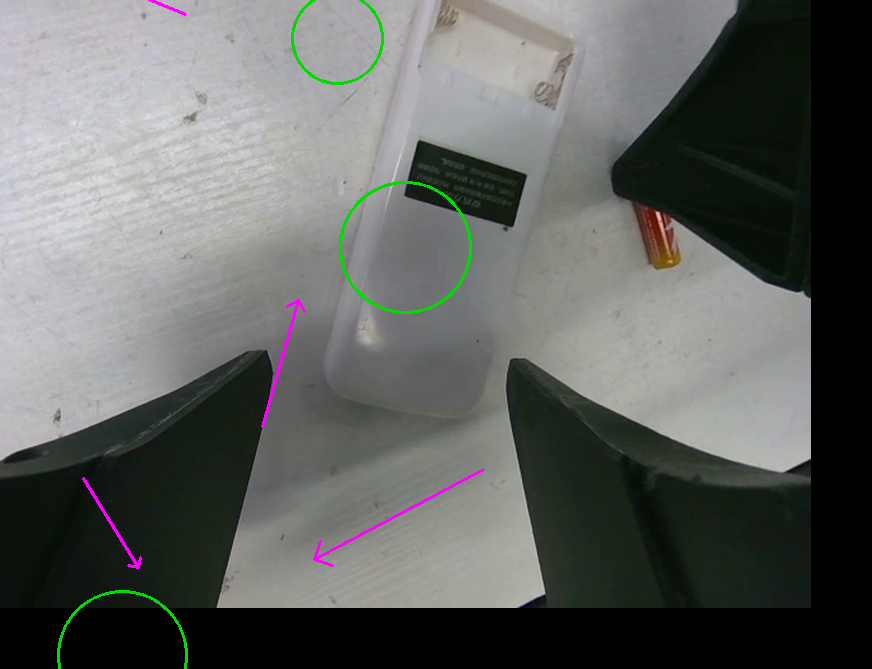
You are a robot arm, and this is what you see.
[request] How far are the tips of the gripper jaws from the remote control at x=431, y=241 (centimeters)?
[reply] 4.1
